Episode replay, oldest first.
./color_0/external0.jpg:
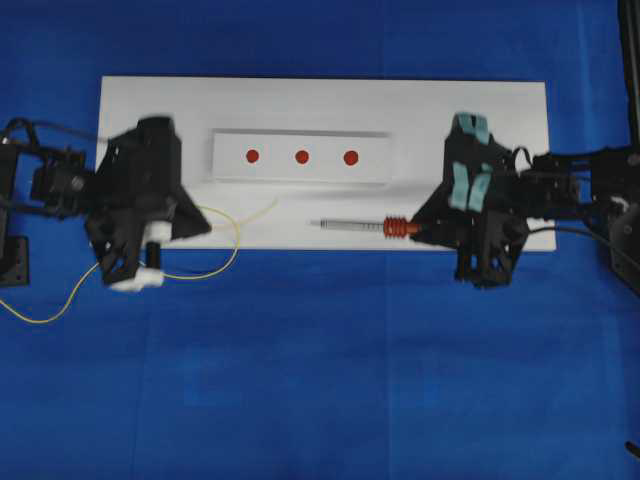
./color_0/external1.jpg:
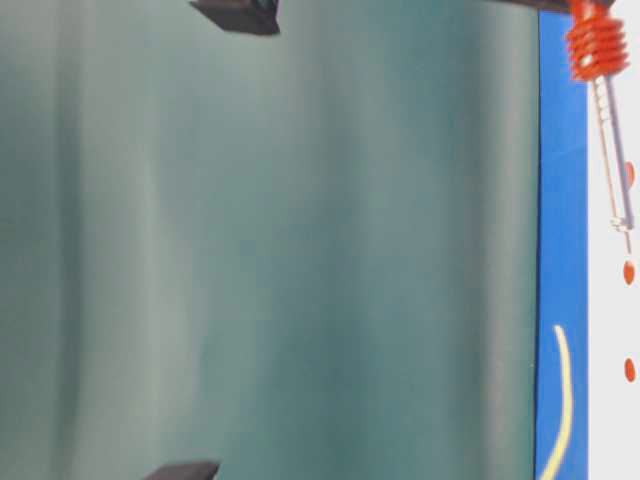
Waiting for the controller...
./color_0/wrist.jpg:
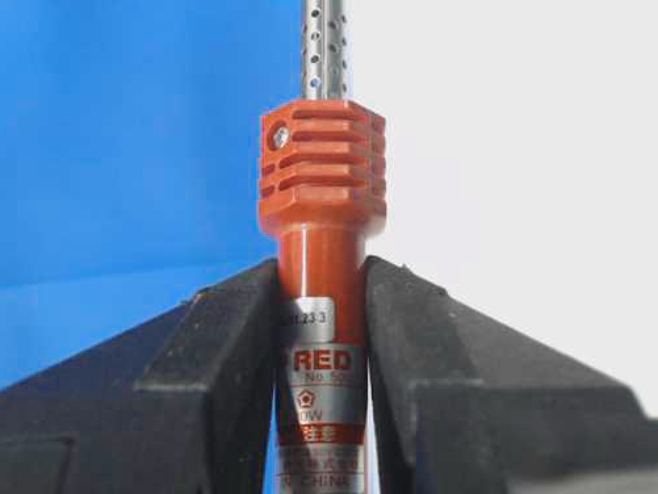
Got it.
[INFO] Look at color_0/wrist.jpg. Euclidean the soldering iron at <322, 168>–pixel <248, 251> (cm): 11.3
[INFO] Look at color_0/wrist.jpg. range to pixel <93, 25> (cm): 28.2
